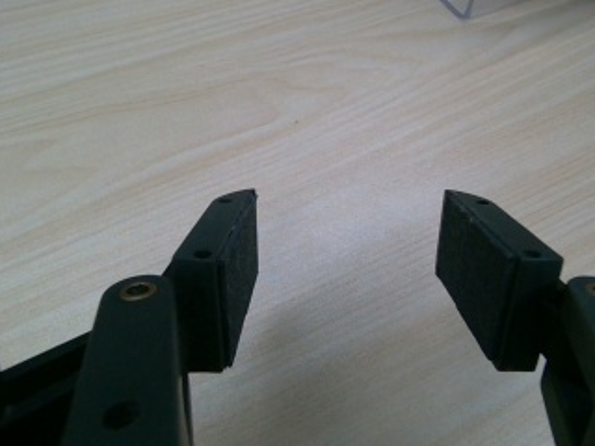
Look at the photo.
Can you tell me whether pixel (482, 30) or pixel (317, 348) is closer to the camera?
Pixel (317, 348), it seems.
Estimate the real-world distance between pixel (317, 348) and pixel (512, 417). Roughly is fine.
Roughly 57mm.
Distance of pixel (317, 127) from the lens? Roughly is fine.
Maybe 163mm.
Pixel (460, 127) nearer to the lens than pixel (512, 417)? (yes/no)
No.
